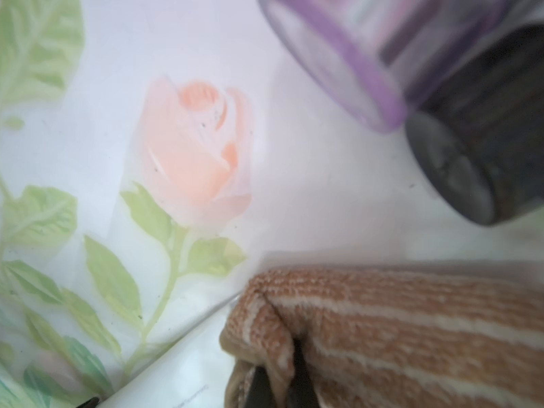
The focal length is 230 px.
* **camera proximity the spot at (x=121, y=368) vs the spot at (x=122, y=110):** The spot at (x=122, y=110).
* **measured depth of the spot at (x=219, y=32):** 6.4 cm.
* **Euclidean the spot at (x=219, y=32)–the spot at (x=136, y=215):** 7.1 cm.
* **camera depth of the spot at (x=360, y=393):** 7.5 cm.
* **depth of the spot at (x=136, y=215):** 9.6 cm.
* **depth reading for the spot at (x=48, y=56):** 8.1 cm.
